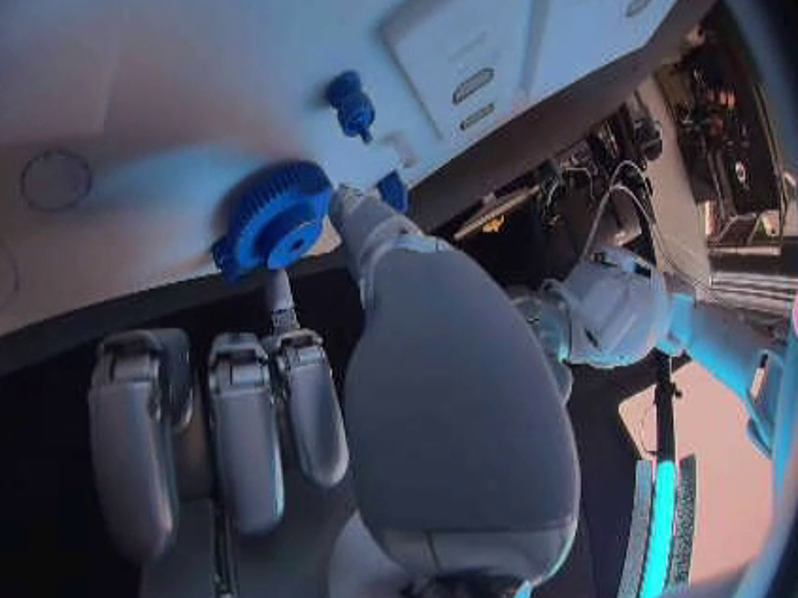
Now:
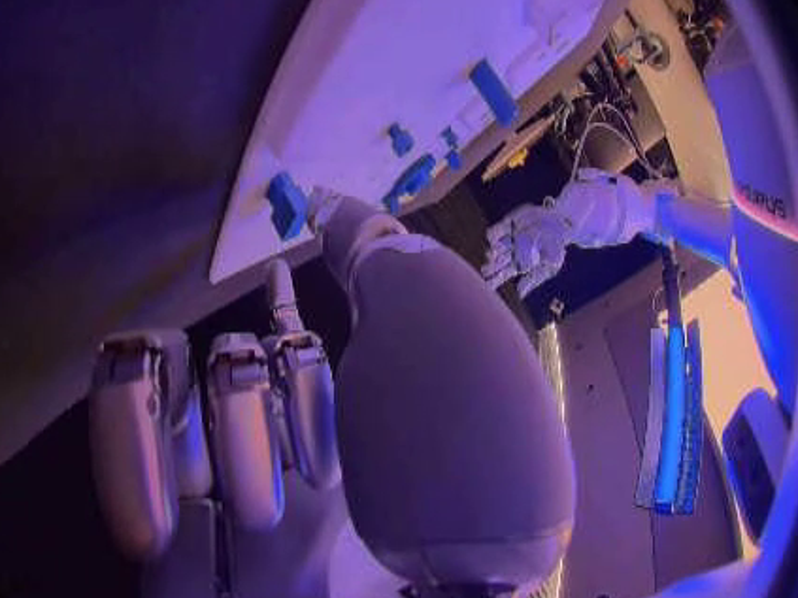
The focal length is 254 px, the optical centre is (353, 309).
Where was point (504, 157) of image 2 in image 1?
[480, 220]
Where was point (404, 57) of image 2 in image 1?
out of view
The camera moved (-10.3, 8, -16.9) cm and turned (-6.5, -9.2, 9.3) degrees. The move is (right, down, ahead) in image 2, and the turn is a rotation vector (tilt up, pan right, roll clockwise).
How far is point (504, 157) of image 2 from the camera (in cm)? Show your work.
Same point in image 1: (480, 220)
Lens distortion: too large to triangulate
Depth ≈ 135.3 cm
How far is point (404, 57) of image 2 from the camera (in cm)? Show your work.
Same point in image 1: out of view, so can't triangulate
Depth ≈ 8.9 cm
